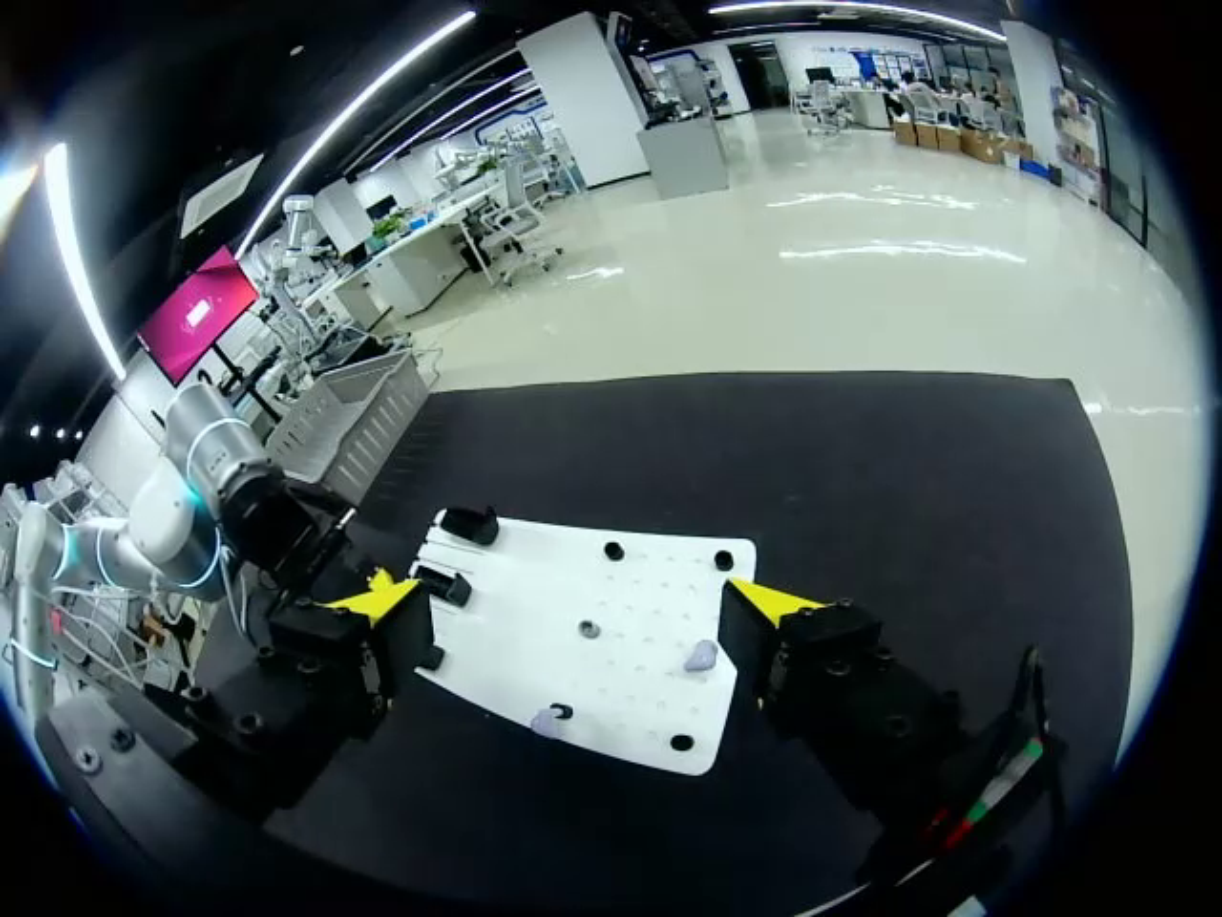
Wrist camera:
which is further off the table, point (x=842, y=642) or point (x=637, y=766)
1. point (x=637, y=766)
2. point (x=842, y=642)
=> 2
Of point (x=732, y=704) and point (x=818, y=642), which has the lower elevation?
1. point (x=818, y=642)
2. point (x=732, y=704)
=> 2
